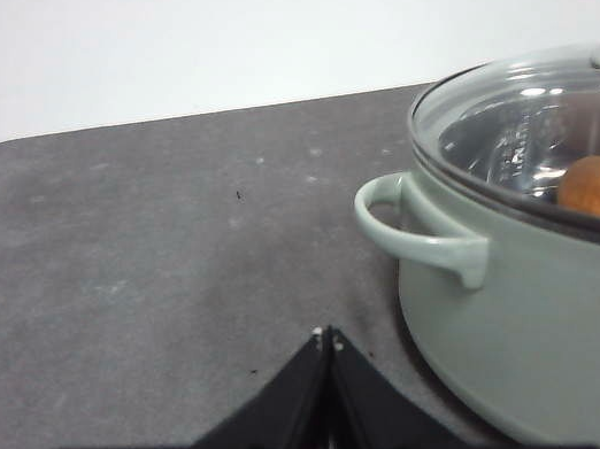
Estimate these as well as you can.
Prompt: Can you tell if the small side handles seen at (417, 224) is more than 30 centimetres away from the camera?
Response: no

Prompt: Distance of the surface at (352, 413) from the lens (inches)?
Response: about 3.4 inches

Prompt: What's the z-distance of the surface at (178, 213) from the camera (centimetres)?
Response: about 51.2 centimetres

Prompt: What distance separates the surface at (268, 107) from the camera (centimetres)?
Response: about 76.3 centimetres

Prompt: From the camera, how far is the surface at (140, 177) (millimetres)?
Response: about 594 millimetres

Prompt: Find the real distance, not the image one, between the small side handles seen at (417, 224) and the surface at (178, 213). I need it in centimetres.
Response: about 31.8 centimetres

